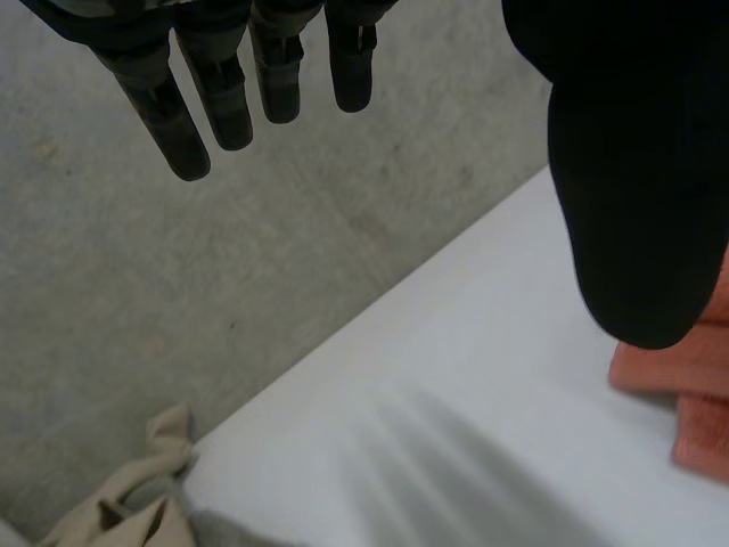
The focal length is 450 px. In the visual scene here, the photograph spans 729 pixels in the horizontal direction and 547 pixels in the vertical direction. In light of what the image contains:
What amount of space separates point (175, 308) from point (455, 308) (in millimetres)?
368

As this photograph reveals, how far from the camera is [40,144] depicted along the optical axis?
53.4 cm

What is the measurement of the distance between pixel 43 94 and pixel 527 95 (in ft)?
2.246

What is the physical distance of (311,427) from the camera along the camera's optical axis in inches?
17.45

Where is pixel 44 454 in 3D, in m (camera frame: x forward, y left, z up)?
(0.565, 0.409, -0.226)

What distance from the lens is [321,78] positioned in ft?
2.056

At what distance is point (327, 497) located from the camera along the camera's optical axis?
12.93 inches

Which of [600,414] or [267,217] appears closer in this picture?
[600,414]

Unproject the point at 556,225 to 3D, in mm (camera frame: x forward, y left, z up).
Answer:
(504, -216, 59)

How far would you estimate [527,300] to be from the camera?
0.400m

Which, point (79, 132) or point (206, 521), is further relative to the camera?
point (79, 132)

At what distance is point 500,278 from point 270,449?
297 mm

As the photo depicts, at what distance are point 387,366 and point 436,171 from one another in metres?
0.356

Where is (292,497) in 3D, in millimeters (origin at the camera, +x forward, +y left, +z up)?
(356, 59, -176)

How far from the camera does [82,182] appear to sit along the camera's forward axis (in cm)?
55.1

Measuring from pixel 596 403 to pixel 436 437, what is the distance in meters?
0.109

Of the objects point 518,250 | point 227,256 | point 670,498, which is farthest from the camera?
point 227,256

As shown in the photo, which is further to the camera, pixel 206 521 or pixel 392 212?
pixel 392 212

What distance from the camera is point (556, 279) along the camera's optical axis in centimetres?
40.1

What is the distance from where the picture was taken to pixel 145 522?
272mm

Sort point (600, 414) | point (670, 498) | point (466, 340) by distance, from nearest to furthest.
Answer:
1. point (670, 498)
2. point (600, 414)
3. point (466, 340)

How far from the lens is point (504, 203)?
711mm

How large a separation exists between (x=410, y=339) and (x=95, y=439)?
0.440m
